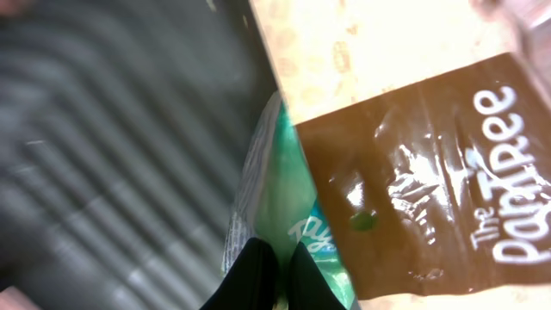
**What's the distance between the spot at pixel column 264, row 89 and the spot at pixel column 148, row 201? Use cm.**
Roughly 7.0 cm

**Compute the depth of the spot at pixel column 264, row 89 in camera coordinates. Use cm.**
Roughly 11.3 cm

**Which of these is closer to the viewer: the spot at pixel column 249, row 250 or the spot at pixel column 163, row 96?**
The spot at pixel column 249, row 250

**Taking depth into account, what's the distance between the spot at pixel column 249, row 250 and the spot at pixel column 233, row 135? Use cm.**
Roughly 5.1 cm

